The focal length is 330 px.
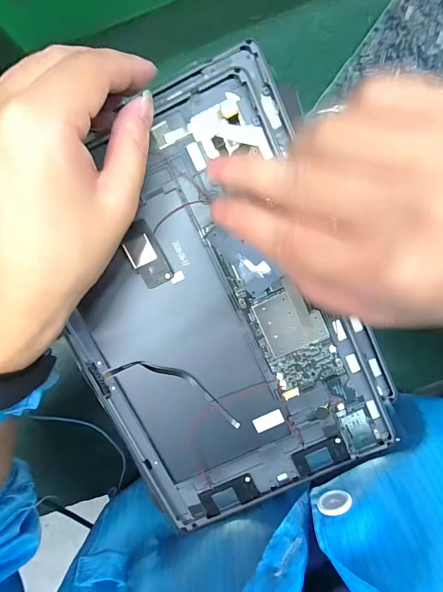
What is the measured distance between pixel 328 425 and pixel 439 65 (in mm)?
294

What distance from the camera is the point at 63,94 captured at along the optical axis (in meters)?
0.13

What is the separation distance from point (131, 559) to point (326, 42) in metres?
0.42

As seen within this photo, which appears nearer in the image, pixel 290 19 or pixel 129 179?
pixel 129 179

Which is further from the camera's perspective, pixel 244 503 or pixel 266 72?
pixel 244 503

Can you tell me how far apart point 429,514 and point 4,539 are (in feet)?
0.85

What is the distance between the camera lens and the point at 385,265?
4.31 inches

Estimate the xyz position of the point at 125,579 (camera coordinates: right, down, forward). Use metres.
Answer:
(-0.064, 0.188, 0.212)

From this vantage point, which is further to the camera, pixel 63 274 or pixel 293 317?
pixel 293 317

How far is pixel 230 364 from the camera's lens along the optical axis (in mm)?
227

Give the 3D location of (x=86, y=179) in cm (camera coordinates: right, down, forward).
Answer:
(-5.7, -4.9, 14.4)

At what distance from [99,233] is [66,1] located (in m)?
0.29

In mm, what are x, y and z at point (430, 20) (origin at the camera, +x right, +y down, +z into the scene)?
(162, -212, 267)

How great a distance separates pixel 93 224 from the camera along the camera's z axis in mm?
150

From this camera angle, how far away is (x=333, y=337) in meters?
0.21

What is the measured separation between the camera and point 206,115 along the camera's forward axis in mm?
200

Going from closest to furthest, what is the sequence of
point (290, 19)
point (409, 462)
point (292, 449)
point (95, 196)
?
point (95, 196) → point (409, 462) → point (292, 449) → point (290, 19)

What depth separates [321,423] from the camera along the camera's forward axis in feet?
0.74

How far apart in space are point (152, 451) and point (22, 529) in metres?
0.10

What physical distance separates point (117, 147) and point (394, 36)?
25.5 centimetres

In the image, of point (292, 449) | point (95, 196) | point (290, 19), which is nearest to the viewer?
point (95, 196)

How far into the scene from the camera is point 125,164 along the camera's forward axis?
160mm

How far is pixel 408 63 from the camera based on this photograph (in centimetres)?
27.4
